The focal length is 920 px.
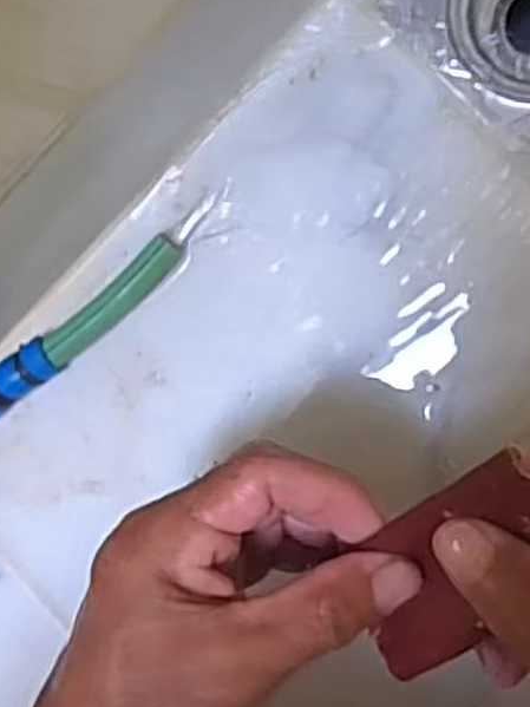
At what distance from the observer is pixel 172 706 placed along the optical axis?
269 mm

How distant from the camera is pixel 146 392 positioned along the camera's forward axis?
417 millimetres

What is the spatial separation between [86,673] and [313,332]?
0.175 meters

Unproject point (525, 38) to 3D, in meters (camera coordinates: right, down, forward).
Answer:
(0.113, -0.137, 0.391)

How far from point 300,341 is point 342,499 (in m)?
0.122

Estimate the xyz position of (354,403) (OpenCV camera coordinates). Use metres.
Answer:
(0.039, 0.022, 0.398)

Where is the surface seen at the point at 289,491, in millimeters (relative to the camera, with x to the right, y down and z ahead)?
(8, 43, 286)

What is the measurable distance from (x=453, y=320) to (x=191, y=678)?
7.33 inches

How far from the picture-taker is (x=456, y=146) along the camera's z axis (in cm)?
37.7

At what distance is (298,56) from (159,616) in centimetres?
23.6

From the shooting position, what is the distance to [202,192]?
404 millimetres

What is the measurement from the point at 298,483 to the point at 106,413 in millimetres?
161

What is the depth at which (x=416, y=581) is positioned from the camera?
29.0cm

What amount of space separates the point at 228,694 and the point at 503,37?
29.0cm

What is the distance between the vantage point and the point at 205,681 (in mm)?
273

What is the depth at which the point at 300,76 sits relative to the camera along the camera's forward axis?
388 mm

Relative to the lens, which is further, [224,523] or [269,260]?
[269,260]

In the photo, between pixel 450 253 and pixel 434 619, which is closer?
pixel 434 619

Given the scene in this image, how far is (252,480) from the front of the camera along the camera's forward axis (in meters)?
0.285

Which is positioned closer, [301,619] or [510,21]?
[301,619]

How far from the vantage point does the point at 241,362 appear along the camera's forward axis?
16.05 inches
